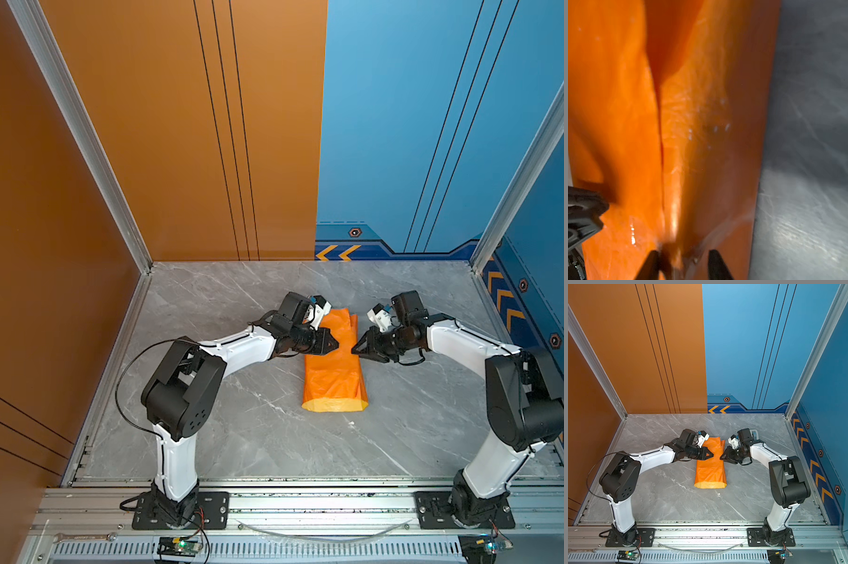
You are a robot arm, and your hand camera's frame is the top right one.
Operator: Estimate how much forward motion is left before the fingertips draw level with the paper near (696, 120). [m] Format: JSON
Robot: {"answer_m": 0.008}
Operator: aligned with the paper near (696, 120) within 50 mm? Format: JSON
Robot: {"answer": false}
